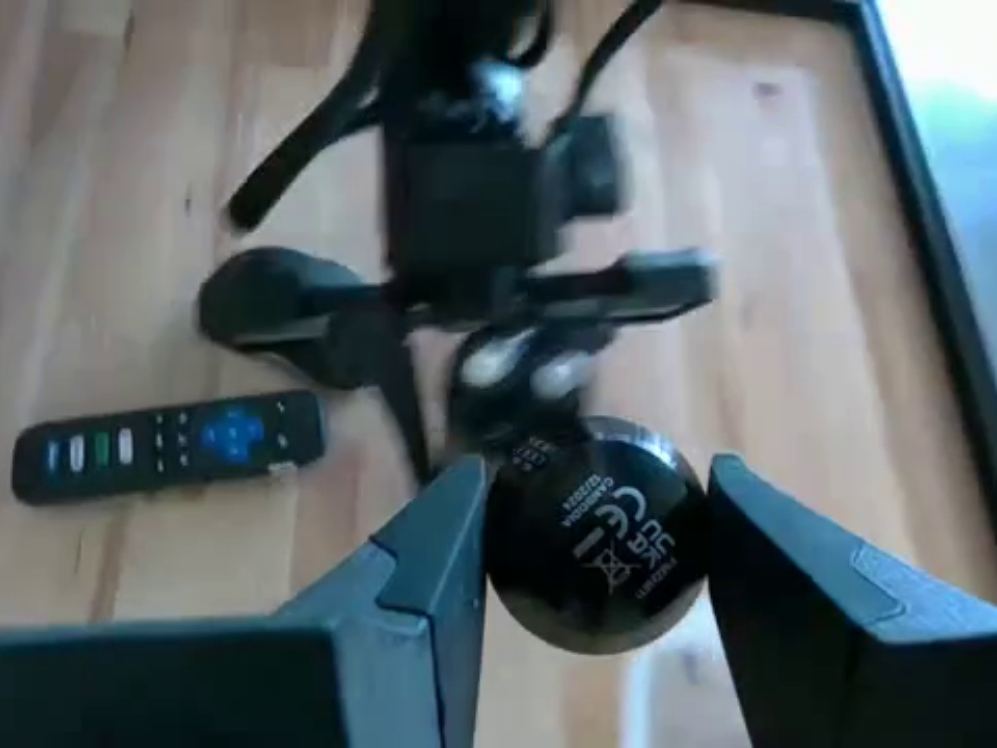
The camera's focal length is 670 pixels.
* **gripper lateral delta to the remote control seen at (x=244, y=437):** Left: 0.16 meters
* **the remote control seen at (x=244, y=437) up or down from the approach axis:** Down
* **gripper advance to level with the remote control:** 0.21 meters
